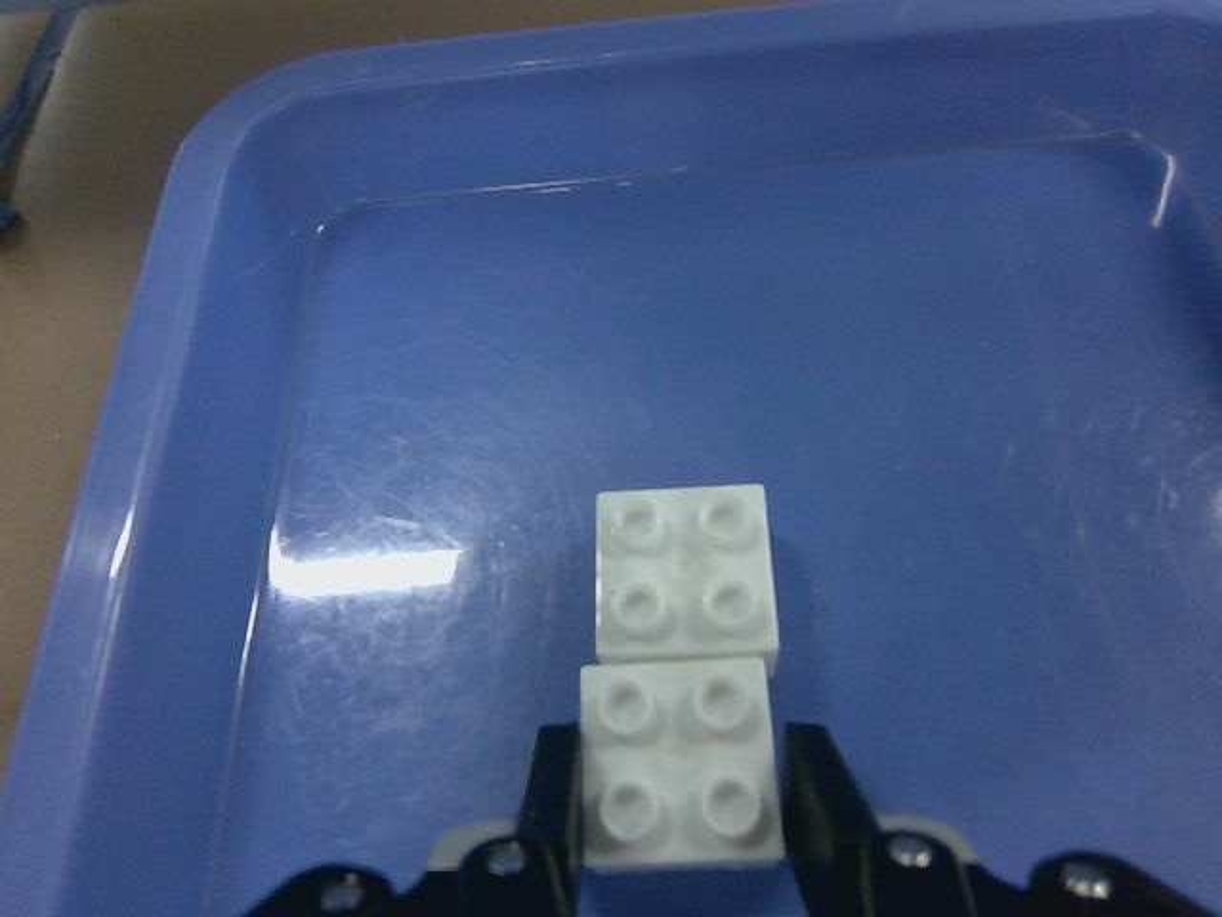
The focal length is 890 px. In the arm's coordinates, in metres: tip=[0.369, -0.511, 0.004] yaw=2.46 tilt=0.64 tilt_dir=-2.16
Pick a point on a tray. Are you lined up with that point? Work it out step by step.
Tray: at (871, 258)
Spot straight below the gripper: (680, 778)
Error right in the image ≈ 0.052 m
Error up in the image ≈ 0.117 m
Image right, in the arm's axes = (cos(yaw), sin(yaw)) = (cos(2.46), sin(2.46)) = (-0.777, 0.630)
Image up, in the arm's axes = (-sin(yaw), cos(yaw)) = (-0.630, -0.777)
Move = error right × image right + error up × image up = 0.052 × (-0.777, 0.630) + 0.117 × (-0.630, -0.777) = (-0.114, -0.058) m
New position = tip + move = (0.369, -0.511) + (-0.114, -0.058) = (0.255, -0.569) m
Length of the move = √((-0.114)² + (-0.058)²) = 0.128 m
Lined up (within 0.02 m)? 0.128 ≥ 0.02, so no
